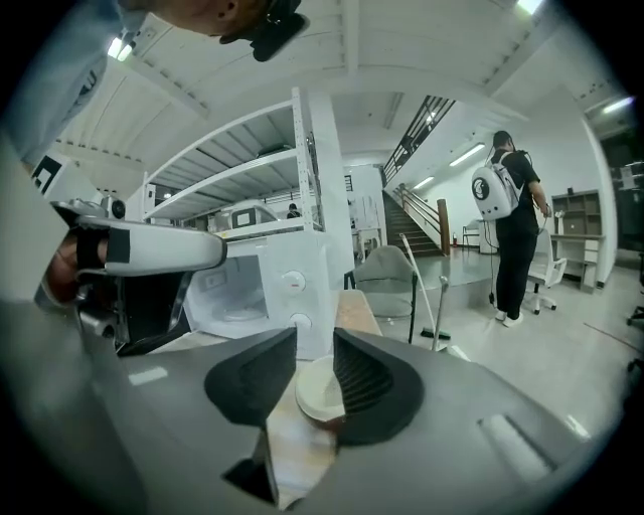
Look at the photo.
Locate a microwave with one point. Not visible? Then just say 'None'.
(252, 293)

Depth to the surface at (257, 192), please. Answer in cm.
The camera is 135.6cm from the surface at (257, 192).

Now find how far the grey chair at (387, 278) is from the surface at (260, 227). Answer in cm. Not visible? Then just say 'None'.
The distance is about 100.1cm.

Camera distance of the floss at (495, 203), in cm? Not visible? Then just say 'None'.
None

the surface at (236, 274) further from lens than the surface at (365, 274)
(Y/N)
N.

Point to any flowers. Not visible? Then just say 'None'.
None

